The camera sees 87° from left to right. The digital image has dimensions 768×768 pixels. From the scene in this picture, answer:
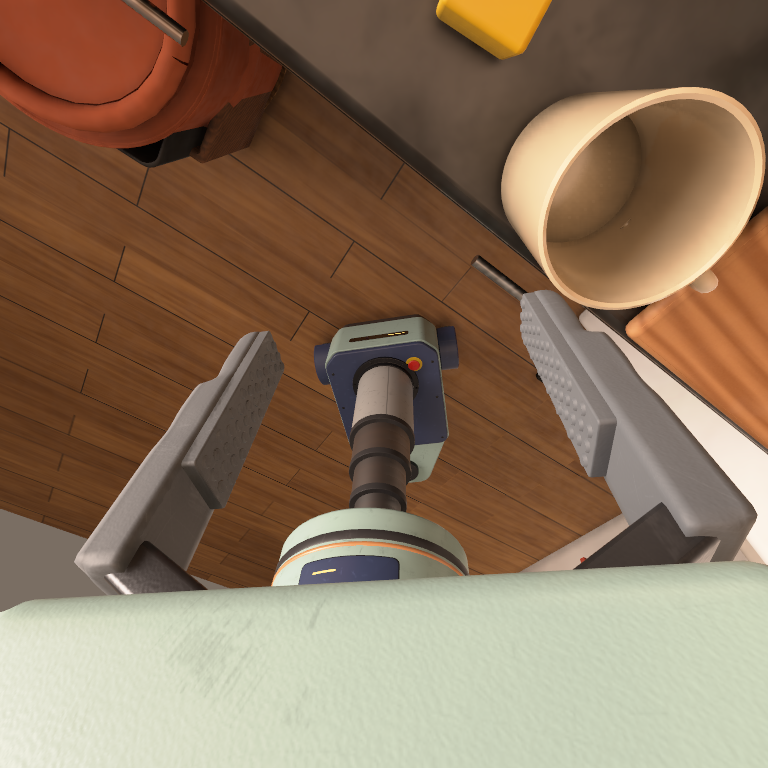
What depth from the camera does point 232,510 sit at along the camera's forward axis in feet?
6.523

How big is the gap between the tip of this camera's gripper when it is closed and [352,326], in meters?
1.151

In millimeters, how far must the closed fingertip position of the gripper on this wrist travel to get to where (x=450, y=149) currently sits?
209

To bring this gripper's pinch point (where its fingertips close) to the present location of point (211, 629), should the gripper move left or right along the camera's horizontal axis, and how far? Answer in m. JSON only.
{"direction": "left", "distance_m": 0.021}

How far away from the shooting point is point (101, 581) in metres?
0.071

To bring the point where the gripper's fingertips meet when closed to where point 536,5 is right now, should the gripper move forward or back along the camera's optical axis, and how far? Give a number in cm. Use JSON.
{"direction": "forward", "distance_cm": 6.4}

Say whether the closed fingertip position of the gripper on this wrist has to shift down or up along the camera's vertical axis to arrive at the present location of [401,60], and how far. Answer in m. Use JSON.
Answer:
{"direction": "up", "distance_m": 0.184}

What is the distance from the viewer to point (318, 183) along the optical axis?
1113 millimetres

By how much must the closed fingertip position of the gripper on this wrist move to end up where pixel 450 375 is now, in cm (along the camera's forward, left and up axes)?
(133.4, -23.8, 1.4)

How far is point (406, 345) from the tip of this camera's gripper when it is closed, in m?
0.999

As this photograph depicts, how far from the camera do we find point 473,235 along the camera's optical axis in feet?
3.861

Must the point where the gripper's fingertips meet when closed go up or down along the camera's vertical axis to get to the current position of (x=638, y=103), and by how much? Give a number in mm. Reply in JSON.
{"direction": "up", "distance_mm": 101}

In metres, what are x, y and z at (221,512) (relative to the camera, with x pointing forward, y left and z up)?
(2.001, 0.804, -0.636)

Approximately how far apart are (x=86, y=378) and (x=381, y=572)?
152.7cm

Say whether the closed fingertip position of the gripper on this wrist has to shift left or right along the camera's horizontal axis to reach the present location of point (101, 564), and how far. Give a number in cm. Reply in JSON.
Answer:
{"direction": "left", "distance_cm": 5.1}

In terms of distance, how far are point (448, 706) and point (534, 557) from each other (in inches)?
94.40

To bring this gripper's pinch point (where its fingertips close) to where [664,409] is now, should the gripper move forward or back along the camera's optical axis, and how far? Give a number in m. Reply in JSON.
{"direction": "back", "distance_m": 0.060}

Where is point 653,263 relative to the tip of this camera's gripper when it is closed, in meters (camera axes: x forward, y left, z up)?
(0.104, -0.155, 0.054)

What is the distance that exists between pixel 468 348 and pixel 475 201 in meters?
1.124

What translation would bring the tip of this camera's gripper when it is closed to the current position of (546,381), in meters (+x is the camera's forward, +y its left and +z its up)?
(-0.026, -0.040, -0.016)
